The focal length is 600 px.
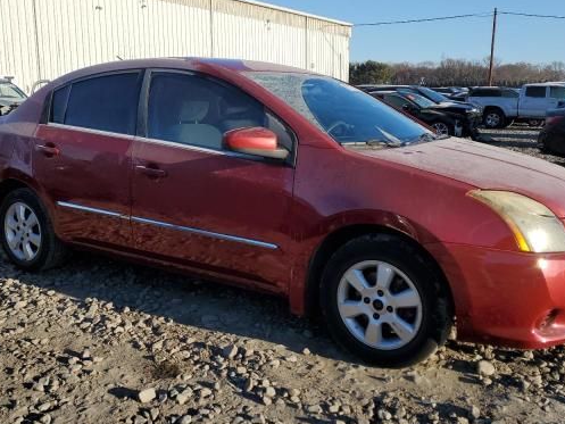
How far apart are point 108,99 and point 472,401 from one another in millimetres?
3052

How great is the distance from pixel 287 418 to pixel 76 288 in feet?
7.52

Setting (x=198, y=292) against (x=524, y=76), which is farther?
(x=524, y=76)

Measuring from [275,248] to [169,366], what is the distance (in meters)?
0.85

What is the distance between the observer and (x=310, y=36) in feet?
102

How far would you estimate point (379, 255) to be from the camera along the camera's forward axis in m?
3.04

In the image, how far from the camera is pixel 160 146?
3.81 m

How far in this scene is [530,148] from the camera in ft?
48.4

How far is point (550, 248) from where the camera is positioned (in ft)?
9.39

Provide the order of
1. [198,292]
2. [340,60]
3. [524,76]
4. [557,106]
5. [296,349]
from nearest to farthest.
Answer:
[296,349] < [198,292] < [557,106] < [340,60] < [524,76]

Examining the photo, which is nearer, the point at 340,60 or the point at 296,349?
the point at 296,349

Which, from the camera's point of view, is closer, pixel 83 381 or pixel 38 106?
pixel 83 381

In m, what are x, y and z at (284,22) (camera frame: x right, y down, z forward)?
(0.11, -9.41, 29.24)

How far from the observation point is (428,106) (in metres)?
16.5

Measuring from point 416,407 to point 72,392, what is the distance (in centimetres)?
166

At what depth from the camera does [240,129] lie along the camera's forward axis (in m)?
3.36

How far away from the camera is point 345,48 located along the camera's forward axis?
1351 inches

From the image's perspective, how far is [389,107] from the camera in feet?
14.3

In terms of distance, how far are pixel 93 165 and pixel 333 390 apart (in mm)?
2278

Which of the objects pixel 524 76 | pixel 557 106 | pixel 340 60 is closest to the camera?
pixel 557 106

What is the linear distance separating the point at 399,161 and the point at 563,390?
4.57ft

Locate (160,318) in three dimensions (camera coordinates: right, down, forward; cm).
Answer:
(-78, 68, 382)

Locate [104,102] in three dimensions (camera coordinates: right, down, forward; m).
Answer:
(-1.27, -0.78, 4.23)
